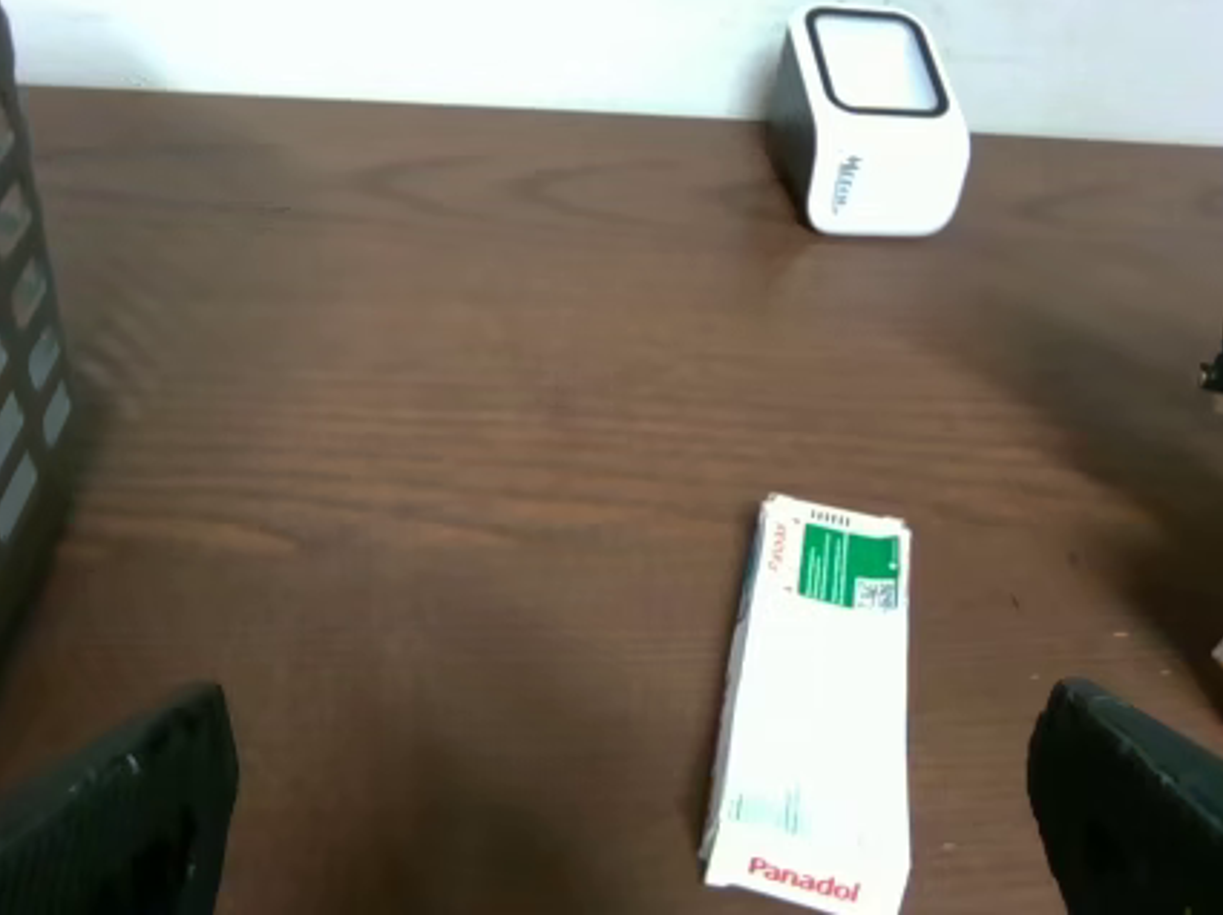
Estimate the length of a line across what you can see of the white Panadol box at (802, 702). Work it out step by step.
Physical size ≈ 5.3 cm
Endpoints: (728, 692), (905, 718)
Size in pixels = √((905 − 728)² + (718 − 692)²) = 179 px
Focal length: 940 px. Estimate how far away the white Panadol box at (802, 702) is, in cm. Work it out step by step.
Depth = focal length × physical size / size in pixels = 940 × 5.3 / 179 = 27.8 cm
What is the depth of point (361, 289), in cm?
43.3
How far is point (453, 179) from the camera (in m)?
0.516
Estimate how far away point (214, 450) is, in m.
0.348
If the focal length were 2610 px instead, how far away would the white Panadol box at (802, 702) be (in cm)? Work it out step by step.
Depth = focal length × physical size / size in pixels = 2610 × 5.3 / 179 = 77.3 cm
